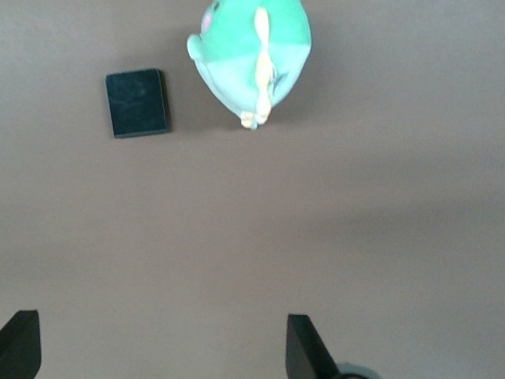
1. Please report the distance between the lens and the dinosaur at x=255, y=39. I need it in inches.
about 14.3 inches
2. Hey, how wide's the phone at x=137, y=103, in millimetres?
about 78 millimetres
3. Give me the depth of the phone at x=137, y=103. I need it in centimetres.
about 54.7 centimetres
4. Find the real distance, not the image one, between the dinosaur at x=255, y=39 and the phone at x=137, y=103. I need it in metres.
about 0.225 metres
